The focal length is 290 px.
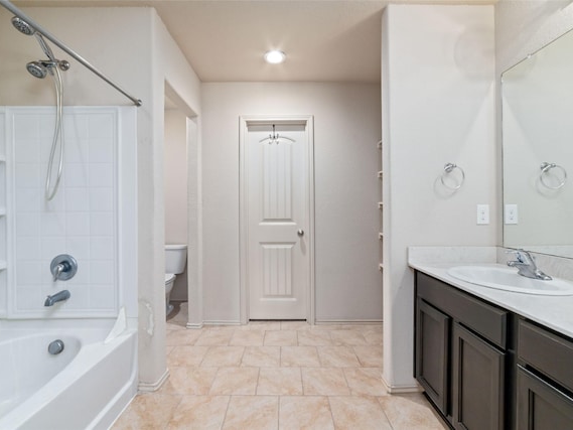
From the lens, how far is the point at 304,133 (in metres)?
3.04

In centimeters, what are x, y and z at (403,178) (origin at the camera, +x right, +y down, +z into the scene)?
(74, -23, 182)

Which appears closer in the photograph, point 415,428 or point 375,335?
point 415,428

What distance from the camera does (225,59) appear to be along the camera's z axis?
8.38 ft

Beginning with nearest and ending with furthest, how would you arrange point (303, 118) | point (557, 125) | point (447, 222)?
point (557, 125), point (447, 222), point (303, 118)

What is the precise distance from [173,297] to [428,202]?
3159mm

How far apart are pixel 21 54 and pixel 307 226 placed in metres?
2.46

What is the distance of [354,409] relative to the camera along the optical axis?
170cm

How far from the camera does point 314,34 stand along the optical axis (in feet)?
7.11

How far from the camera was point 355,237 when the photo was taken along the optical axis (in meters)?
2.97

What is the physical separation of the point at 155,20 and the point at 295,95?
4.59 ft

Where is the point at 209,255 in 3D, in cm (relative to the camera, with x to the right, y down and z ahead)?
(-77, 41, 301)

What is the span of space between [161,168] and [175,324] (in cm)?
180

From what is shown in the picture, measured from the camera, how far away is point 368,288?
9.72 feet

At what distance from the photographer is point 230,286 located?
2999 millimetres

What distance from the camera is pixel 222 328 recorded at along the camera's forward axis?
115 inches

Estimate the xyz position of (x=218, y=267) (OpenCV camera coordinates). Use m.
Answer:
(-0.69, 0.53, 3.00)

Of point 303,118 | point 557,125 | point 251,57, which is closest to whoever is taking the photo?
point 557,125

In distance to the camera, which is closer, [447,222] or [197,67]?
[447,222]

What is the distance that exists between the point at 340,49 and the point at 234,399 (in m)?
2.65

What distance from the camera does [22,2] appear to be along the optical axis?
1.90 meters

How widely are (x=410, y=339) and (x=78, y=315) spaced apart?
6.92ft

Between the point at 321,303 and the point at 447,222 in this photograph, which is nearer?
the point at 447,222
